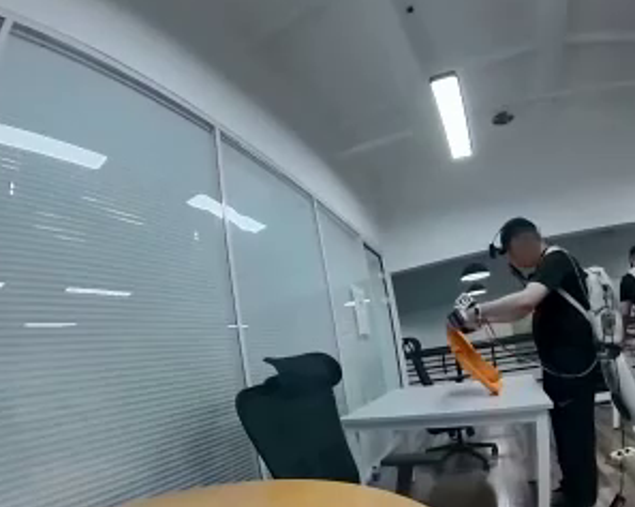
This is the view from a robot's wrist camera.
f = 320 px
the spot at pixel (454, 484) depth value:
177.9 centimetres
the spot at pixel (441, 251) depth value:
410.2 centimetres
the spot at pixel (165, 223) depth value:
119.3 centimetres
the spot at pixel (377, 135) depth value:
379.2 centimetres
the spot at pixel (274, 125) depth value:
241.9 centimetres
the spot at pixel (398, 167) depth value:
439.5 centimetres
